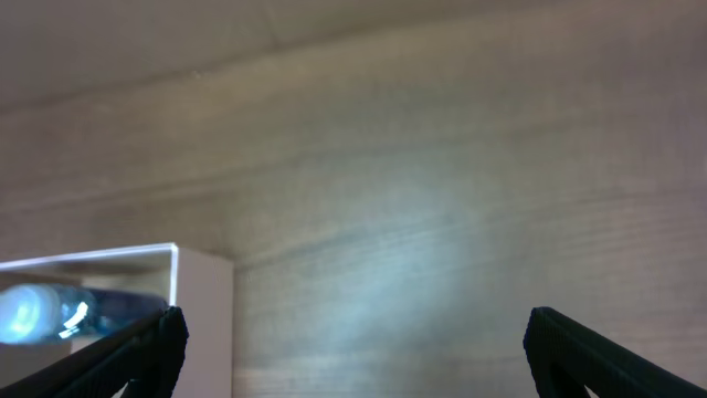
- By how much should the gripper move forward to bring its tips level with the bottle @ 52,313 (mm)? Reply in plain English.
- The approach depth from the fingertips to the bottle @ 52,313 is about 137 millimetres.
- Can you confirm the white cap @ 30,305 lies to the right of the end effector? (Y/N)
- N
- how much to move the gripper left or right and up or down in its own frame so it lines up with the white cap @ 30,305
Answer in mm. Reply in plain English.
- The alignment correction needed for the white cap @ 30,305 in gripper coordinates is 238 millimetres to the left and 111 millimetres down.
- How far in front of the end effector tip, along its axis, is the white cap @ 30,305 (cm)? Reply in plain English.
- Along the gripper's pointing direction, the white cap @ 30,305 lies ahead of the fingertips by 13.3 centimetres.
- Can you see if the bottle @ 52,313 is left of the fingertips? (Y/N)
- Y
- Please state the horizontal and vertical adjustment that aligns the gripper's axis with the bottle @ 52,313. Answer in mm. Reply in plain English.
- To line the gripper up with the bottle @ 52,313 in its own frame, it should move 229 millimetres to the left and 122 millimetres down.
